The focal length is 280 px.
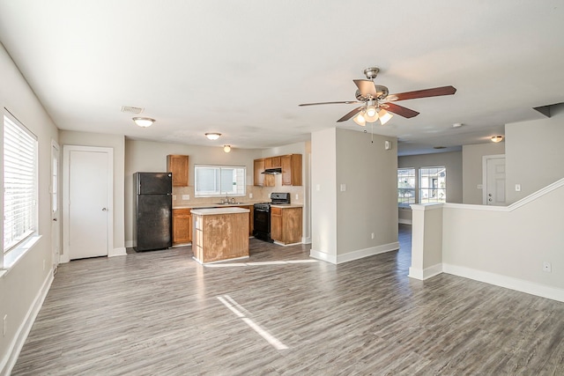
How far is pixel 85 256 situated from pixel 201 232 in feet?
7.82

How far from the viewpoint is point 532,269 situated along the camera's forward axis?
3748 millimetres

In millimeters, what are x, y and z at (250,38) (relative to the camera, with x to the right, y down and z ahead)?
(-219, -1051, 1995)

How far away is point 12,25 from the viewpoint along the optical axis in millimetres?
1854

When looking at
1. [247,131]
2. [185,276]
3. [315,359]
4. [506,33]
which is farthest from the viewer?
[247,131]

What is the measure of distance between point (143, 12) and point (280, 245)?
18.2ft

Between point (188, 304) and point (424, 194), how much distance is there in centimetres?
892

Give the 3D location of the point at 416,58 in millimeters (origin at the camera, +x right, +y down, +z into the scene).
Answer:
(1094, -1054, 2314)

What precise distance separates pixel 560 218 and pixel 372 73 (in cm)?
319

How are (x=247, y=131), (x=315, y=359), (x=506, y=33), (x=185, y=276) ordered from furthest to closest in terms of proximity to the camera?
(x=247, y=131) → (x=185, y=276) → (x=315, y=359) → (x=506, y=33)

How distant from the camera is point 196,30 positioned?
6.23ft

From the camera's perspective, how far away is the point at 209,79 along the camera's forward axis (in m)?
2.78

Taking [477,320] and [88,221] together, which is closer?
[477,320]

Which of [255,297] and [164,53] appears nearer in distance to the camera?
[164,53]

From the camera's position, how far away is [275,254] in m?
5.82

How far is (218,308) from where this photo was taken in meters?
3.29

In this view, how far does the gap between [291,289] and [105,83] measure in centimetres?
326

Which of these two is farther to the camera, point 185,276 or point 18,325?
point 185,276

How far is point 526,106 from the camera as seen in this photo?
151 inches

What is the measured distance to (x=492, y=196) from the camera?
7.08m

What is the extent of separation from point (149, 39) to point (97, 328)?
2.75 meters

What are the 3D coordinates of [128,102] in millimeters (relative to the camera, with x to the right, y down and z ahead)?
(-1907, -1060, 3527)

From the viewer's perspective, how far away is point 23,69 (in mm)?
2535
